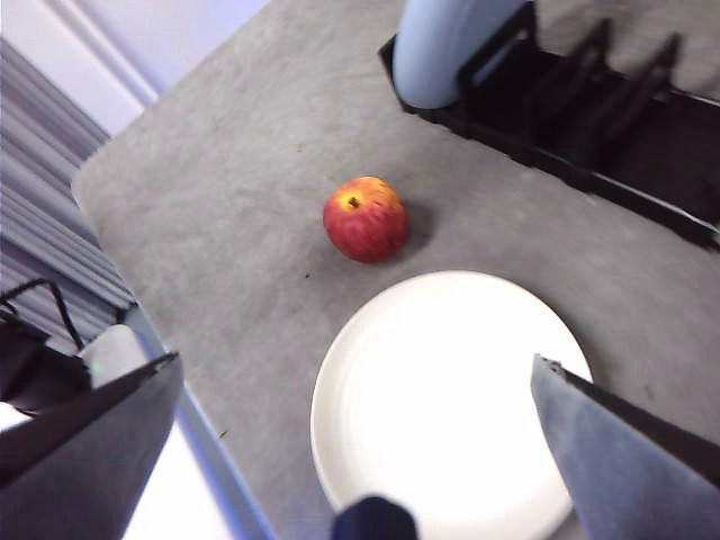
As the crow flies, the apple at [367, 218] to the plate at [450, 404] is 16 cm.
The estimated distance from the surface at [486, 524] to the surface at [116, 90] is 133 cm.
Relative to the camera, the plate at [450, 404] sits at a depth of 37 cm.
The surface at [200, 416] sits 46 cm from the camera.
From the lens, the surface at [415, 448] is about 37 cm away.
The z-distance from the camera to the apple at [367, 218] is 42 cm.
